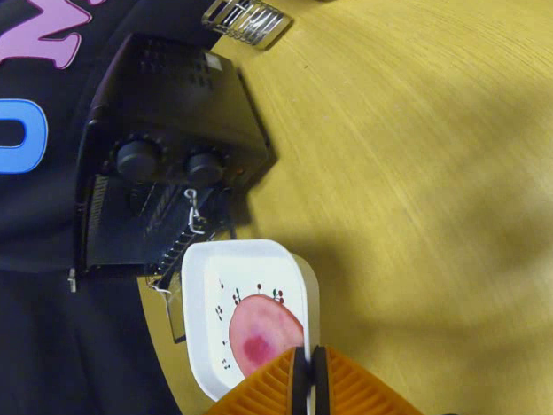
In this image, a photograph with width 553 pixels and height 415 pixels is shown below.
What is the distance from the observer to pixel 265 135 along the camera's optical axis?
1.111 ft

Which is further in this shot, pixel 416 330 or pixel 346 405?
pixel 416 330

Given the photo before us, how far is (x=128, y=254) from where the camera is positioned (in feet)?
1.480

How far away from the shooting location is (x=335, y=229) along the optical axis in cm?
25.4

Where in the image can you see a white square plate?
(208,320)

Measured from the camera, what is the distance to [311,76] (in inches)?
11.28

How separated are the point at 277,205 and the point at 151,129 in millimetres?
161

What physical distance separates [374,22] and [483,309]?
310 millimetres

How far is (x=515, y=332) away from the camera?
0.125 meters

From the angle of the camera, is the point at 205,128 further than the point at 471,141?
Yes

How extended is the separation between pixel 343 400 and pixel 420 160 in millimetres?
186

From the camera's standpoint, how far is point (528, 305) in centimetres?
12.2

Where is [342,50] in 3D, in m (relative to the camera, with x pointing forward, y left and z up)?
(0.255, -0.061, 0.190)

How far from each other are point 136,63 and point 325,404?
343 millimetres

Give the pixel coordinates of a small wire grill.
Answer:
(245, 19)

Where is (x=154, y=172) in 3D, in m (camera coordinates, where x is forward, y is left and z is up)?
(0.250, 0.112, 0.038)

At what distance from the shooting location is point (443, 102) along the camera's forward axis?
180mm

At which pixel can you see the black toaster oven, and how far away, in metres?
[175,103], 0.240 metres

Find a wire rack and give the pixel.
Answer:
(166, 245)

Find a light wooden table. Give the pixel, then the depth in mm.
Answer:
(467, 196), 166 mm

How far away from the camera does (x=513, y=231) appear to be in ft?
0.455

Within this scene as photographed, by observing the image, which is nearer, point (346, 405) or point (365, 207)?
point (346, 405)
